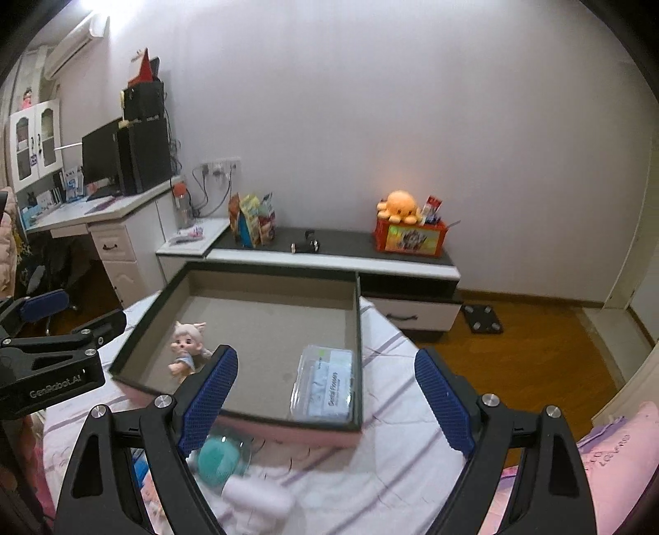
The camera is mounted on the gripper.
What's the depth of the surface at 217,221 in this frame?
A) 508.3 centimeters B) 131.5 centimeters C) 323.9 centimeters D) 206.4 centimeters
B) 131.5 centimeters
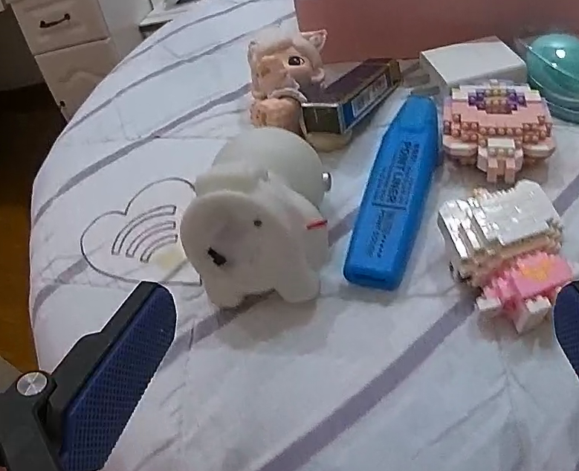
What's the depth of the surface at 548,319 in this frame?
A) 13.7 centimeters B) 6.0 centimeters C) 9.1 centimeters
A) 13.7 centimeters
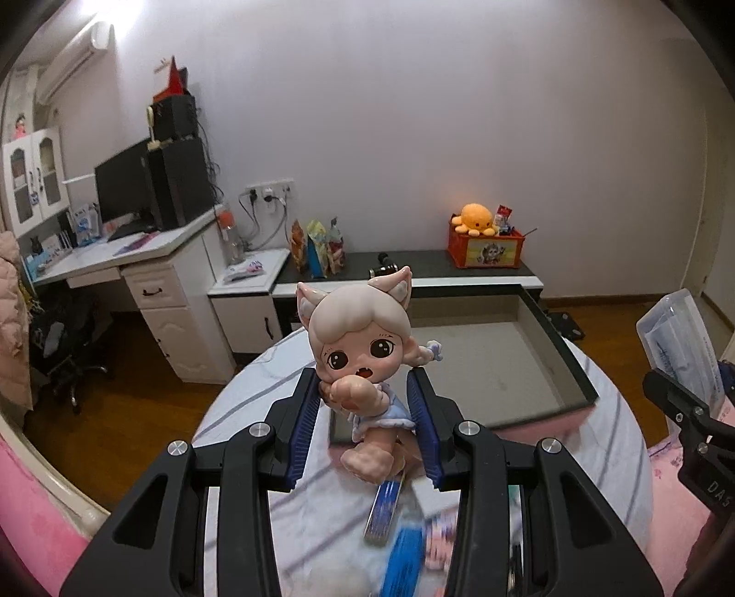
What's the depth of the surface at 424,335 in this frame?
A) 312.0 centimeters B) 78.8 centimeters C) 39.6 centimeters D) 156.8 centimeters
C) 39.6 centimeters
